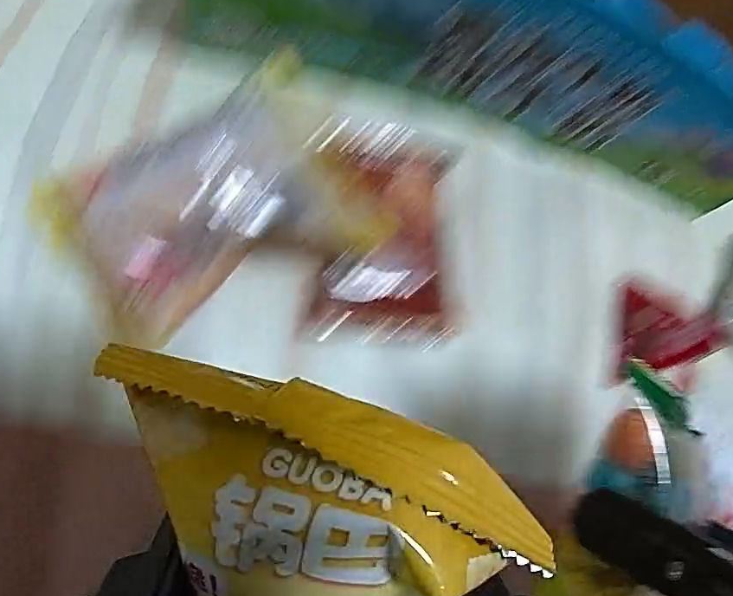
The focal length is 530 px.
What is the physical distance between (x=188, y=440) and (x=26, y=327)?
0.152m

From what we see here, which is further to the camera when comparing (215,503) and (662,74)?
(662,74)

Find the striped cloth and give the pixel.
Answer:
(18, 68)

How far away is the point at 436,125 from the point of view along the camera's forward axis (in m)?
0.267

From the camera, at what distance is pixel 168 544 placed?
87 mm

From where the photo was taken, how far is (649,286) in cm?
29.5

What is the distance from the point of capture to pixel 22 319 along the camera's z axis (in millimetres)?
186

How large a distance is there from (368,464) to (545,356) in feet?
0.667

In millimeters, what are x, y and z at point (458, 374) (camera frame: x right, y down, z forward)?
(41, 33, 236)

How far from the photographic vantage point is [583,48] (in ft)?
0.699

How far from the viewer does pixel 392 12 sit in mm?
208

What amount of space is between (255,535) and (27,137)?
0.223m

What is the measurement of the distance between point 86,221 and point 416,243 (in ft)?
0.478

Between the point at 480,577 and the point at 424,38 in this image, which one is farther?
the point at 424,38

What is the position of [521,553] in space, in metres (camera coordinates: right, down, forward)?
(0.026, 0.040, 0.078)

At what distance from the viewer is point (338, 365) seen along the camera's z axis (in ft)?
0.715

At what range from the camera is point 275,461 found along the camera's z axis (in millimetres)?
75

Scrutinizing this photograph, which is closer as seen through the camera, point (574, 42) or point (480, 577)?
point (480, 577)
